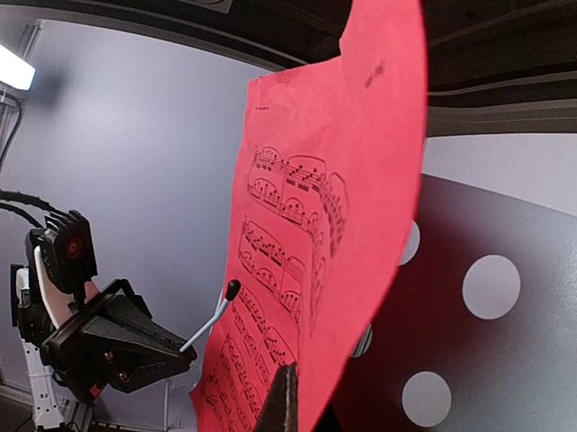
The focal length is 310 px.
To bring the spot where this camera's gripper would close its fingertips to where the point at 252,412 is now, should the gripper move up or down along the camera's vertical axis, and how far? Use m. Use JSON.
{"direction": "down", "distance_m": 0.073}

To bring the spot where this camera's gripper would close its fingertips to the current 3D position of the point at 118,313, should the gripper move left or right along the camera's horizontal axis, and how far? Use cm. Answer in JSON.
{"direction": "left", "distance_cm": 13.0}

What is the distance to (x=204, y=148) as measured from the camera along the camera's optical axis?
619mm

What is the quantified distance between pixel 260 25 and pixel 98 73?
8.394 feet

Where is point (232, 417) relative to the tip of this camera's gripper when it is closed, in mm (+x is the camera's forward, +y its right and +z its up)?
(92, -46, -92)

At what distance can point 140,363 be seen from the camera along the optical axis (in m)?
0.19

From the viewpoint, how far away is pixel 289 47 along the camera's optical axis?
2.80 metres

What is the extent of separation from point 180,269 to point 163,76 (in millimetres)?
421

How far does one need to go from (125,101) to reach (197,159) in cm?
20.6

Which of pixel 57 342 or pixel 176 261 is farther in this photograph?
pixel 176 261

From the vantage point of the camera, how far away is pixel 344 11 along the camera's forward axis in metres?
2.40

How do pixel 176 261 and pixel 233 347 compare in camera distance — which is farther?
pixel 176 261

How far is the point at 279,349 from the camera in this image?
0.16 metres

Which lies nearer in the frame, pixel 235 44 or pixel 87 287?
pixel 87 287

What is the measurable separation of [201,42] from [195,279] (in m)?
2.81

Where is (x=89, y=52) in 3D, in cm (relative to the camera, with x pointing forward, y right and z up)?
(48.9, -43.4, 34.6)

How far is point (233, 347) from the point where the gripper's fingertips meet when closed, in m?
0.13

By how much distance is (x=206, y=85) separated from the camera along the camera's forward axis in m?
0.60

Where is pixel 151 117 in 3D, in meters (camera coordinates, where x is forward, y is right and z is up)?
(0.572, -0.295, 0.203)

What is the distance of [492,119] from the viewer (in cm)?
229.2

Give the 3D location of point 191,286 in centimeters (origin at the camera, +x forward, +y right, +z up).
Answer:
(64.1, -22.5, -16.0)

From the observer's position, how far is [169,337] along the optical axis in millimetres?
184

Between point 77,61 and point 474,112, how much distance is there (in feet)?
10.05

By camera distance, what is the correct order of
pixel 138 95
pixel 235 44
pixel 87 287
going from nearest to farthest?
pixel 87 287 < pixel 138 95 < pixel 235 44

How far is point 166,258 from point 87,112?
0.36 metres

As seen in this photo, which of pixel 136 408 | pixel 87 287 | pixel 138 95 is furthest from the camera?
pixel 136 408

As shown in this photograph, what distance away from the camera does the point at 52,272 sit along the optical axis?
0.16 m
